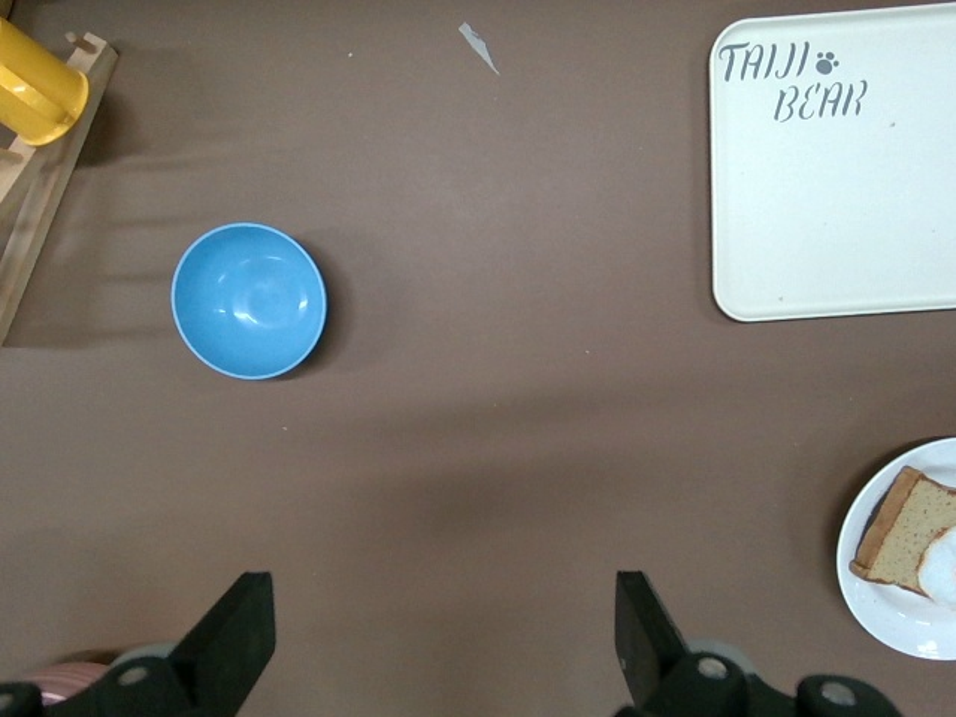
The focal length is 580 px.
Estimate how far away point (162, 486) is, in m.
0.575
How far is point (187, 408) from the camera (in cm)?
56.5
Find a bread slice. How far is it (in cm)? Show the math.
Position in the image: (917, 508)
Endpoints: (884, 583), (932, 480)
Apparent size = sqrt((932 - 884)^2 + (583 - 480)^2) = 114 px
Actual size ≈ 10.7 cm
Distance from the camera = focal length * actual size / apparent size = 580 * 10.7 / 114 = 54.4 cm
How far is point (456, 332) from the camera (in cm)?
55.1
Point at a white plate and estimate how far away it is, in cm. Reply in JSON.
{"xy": [901, 619], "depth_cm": 55.9}
